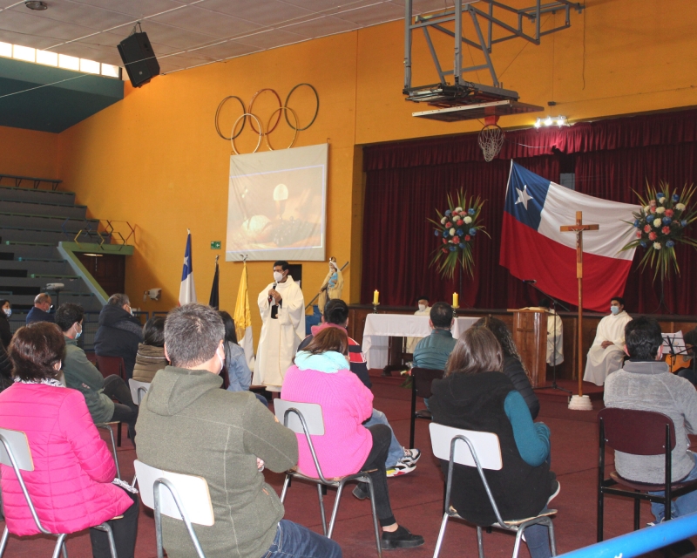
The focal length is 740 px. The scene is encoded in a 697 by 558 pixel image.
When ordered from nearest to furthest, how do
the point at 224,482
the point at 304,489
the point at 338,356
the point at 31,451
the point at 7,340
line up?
the point at 224,482 → the point at 31,451 → the point at 338,356 → the point at 304,489 → the point at 7,340

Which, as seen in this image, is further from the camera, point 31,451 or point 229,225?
point 229,225

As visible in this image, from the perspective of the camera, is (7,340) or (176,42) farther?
(176,42)

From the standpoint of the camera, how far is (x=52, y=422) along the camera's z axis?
2.54 meters

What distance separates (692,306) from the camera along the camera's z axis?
8.91m

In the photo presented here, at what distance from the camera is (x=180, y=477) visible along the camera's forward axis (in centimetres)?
207

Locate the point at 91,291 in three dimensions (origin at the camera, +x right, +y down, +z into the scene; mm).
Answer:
(-5123, 252, 14875)

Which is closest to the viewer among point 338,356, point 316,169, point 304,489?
point 338,356

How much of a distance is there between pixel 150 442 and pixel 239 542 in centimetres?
39

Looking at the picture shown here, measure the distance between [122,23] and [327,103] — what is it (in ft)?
11.2

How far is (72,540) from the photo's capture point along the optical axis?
12.4 feet

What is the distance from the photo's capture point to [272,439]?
212 cm

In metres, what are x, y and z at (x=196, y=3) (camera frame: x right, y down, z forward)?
(-2.17, -3.94, 10.64)

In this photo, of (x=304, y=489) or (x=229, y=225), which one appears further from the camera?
(x=229, y=225)

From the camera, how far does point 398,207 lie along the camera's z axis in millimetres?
11578

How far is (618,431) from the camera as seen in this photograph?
3.18 metres

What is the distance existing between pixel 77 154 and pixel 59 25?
577cm

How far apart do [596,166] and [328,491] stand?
662 cm

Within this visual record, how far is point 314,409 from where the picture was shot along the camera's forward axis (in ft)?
10.8

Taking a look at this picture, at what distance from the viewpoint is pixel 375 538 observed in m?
3.66

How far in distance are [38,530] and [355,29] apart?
10.3 meters

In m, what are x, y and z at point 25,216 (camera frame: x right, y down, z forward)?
(-6.91, -1.33, 15.95)

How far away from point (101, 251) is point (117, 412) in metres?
11.1
